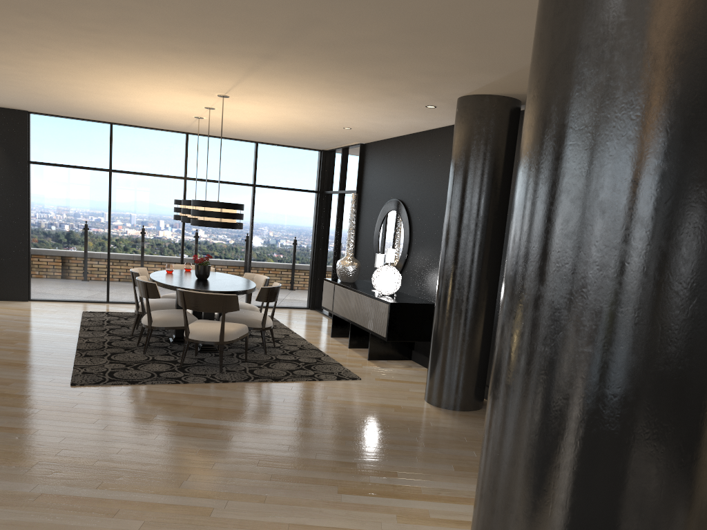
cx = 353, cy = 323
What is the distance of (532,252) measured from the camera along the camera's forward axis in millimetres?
1414

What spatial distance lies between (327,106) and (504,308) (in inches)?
206

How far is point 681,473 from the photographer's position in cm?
143

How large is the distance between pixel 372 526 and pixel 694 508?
2.03 m

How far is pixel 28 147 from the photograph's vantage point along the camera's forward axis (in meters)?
8.76

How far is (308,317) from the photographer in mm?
9864

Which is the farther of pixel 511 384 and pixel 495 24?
pixel 495 24

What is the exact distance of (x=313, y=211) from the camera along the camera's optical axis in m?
10.5

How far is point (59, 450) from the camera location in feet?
12.8

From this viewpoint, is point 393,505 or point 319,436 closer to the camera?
point 393,505

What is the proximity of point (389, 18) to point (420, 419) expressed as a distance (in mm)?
3099

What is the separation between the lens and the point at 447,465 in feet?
13.8

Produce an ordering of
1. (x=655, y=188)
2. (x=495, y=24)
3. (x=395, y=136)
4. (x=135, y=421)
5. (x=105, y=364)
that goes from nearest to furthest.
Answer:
1. (x=655, y=188)
2. (x=495, y=24)
3. (x=135, y=421)
4. (x=105, y=364)
5. (x=395, y=136)

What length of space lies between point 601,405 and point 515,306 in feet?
0.97

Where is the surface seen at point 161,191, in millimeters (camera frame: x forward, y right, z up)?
(9569, -3008, 2071)

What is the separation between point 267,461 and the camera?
4.02 metres

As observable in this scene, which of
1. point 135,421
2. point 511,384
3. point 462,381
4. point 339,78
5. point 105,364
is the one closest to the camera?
point 511,384

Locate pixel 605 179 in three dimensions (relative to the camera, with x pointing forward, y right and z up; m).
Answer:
(1.29, 0.53, 0.30)

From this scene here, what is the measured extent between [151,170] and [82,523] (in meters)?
7.45

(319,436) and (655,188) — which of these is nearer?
(655,188)

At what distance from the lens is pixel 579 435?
137 cm

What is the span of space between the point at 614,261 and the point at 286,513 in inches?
99.6

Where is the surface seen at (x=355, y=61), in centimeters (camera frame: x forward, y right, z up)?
(437, 1, 188)
